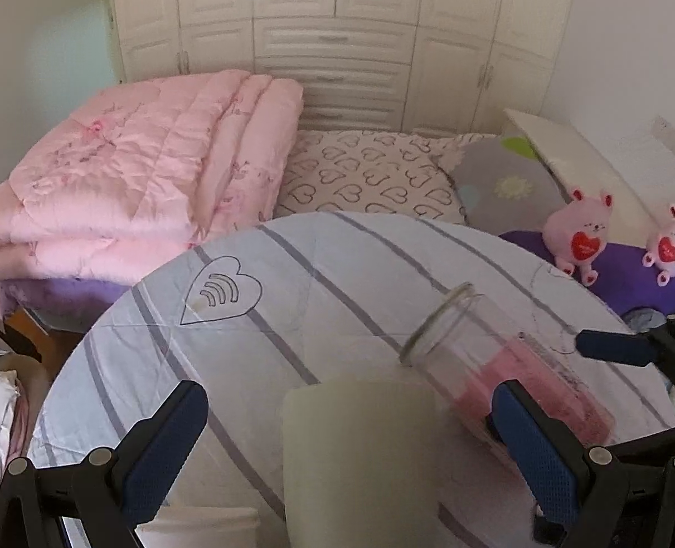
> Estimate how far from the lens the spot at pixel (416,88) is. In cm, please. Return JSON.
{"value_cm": 155.6}
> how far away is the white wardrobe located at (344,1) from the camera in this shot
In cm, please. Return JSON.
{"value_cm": 123.3}
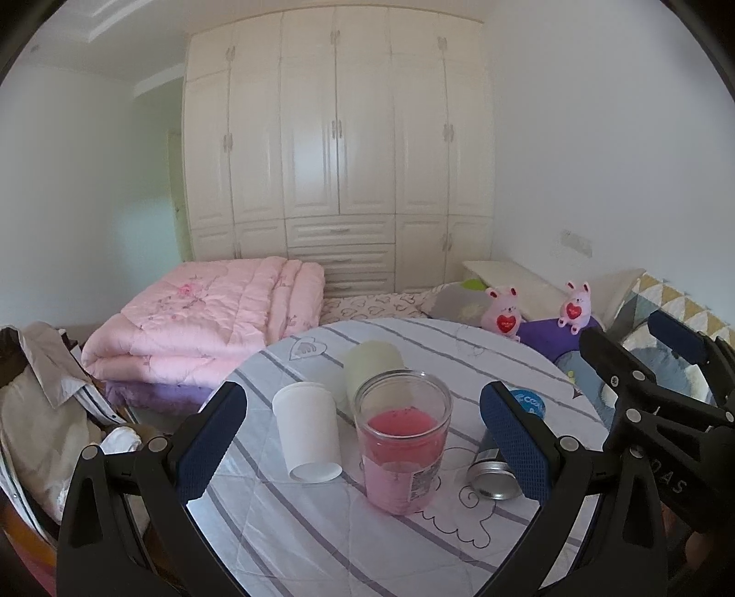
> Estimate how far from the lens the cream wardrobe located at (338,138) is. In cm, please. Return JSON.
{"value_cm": 170.9}
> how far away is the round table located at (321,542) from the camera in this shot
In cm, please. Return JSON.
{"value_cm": 17.8}
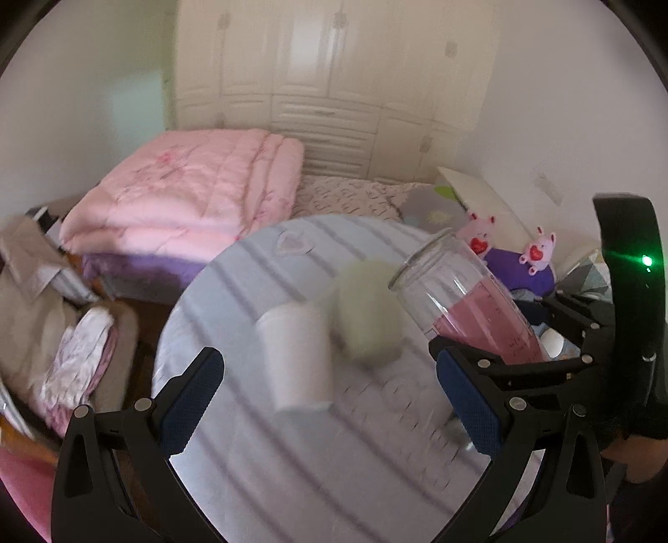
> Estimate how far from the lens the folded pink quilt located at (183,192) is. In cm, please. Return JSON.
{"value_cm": 74.7}
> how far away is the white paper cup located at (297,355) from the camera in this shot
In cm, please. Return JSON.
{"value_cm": 22.1}
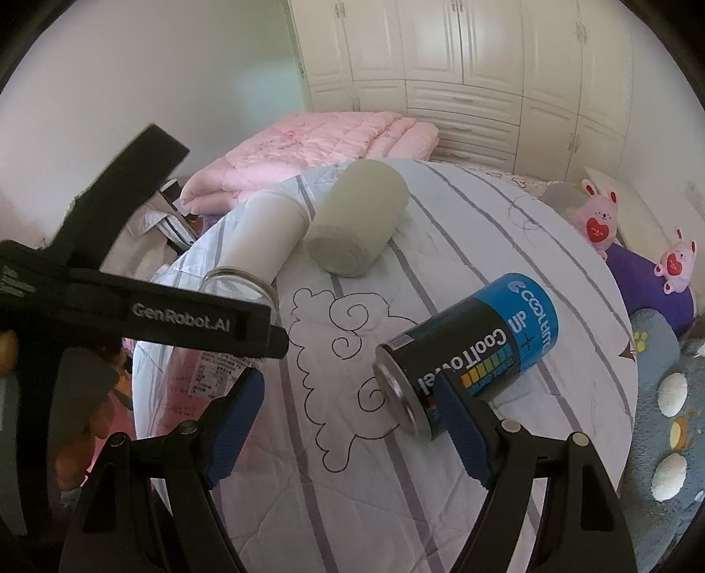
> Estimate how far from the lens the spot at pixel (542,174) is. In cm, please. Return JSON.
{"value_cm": 134.5}
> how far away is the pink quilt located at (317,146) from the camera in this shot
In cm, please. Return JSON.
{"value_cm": 96.7}
